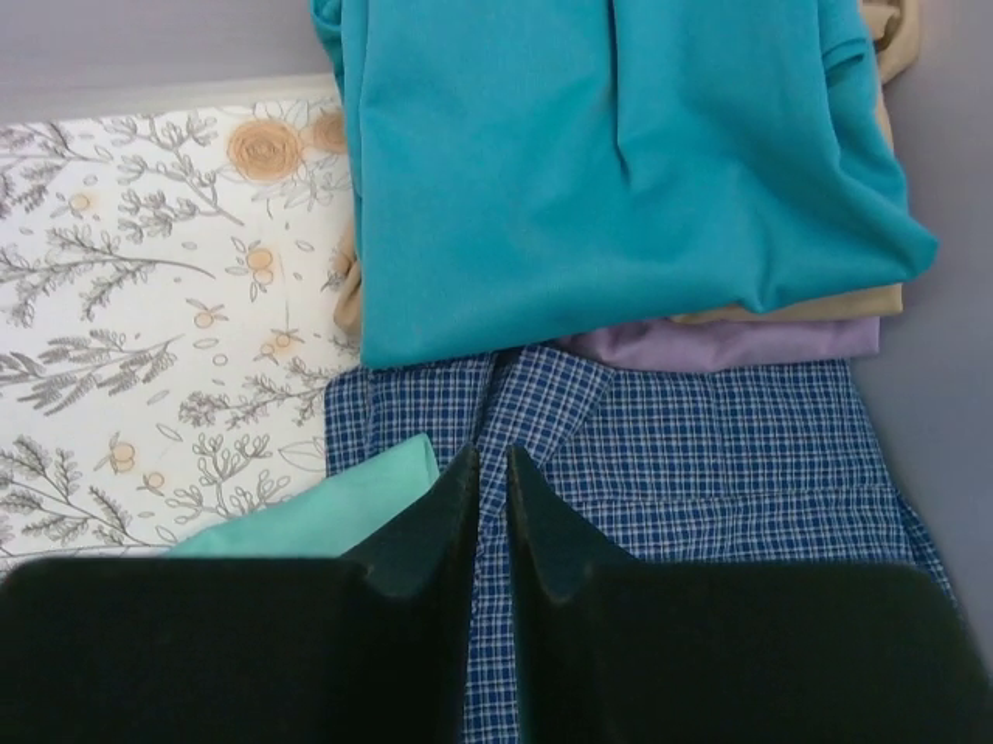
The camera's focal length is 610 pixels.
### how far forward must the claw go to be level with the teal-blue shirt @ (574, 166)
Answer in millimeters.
About 158 mm

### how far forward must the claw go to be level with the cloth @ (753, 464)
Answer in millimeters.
About 84 mm

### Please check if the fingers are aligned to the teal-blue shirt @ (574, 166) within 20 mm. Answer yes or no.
No

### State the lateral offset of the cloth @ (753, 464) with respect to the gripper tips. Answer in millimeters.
130 mm right

